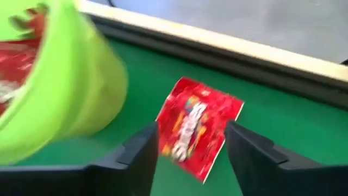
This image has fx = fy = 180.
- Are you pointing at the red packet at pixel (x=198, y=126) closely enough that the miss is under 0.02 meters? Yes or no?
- No
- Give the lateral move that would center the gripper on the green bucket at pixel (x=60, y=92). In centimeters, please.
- 7.8 centimeters to the left
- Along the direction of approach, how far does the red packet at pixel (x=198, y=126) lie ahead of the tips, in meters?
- 0.056 meters
